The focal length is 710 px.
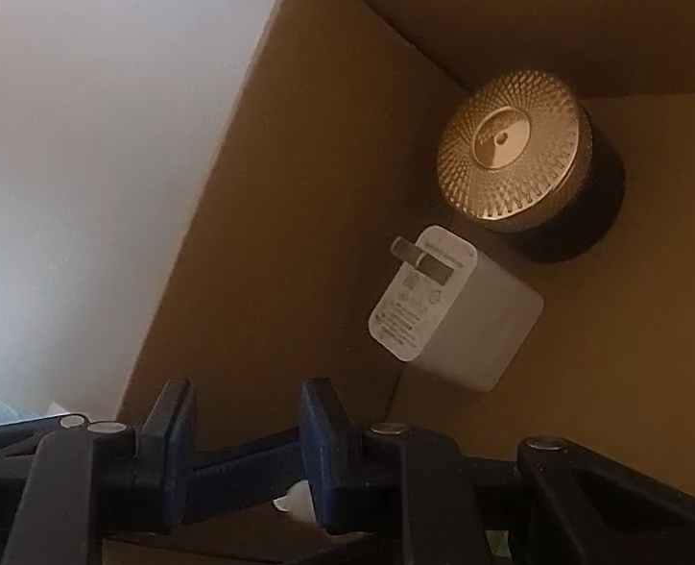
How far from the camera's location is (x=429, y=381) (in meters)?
0.271

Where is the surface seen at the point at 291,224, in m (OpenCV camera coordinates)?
(-0.018, -0.019, 0.238)

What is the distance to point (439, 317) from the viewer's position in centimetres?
22.0

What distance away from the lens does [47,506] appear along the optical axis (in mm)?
72

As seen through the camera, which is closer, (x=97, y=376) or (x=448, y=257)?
(x=448, y=257)

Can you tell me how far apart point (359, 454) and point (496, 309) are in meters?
0.141

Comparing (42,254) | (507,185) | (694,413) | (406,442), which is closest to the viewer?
(406,442)

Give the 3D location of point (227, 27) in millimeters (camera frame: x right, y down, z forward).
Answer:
(-149, -326, 874)

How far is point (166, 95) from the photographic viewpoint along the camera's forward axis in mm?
828

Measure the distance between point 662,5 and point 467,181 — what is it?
87 millimetres

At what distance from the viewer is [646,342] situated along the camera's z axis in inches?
8.61

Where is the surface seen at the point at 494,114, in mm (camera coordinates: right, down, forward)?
(51, -55, 236)

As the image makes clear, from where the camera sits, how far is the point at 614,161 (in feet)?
0.783

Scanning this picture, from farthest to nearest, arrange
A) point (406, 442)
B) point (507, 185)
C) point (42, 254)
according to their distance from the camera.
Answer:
point (42, 254) → point (507, 185) → point (406, 442)

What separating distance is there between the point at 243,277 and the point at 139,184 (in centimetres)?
64.2

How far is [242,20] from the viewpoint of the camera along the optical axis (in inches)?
34.85

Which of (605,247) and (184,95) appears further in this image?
(184,95)

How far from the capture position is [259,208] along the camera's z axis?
0.230 meters

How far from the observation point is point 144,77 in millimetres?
805

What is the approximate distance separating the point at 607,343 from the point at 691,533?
0.541ft

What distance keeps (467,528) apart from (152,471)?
0.044 metres

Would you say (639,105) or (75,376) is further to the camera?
(75,376)

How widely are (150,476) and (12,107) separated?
72.6 centimetres
